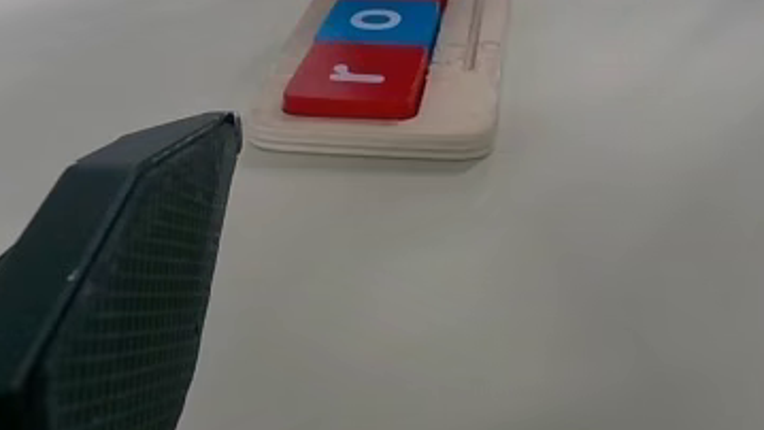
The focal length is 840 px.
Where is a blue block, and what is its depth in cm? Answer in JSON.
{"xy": [373, 22], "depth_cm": 23.7}
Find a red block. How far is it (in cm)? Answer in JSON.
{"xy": [341, 81], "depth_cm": 20.8}
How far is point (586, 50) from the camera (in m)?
0.248
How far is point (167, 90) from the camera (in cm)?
22.7
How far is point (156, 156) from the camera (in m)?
0.078
